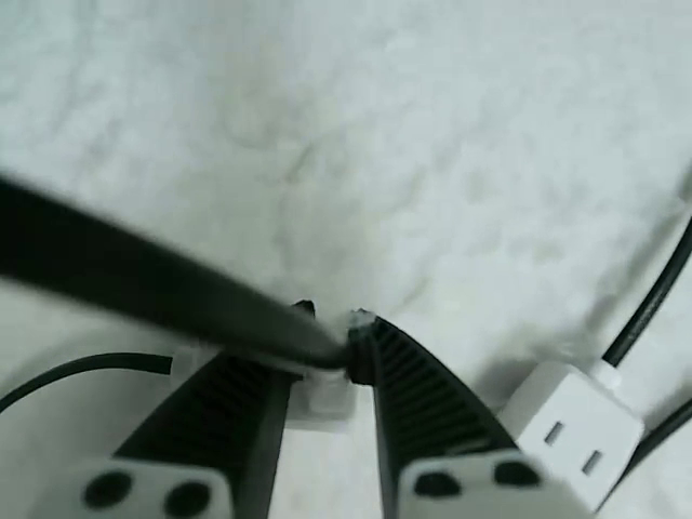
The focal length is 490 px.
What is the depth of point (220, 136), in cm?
15.0
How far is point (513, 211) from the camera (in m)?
0.14
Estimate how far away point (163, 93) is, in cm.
15.3
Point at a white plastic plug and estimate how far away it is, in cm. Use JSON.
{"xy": [563, 416], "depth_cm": 13.4}
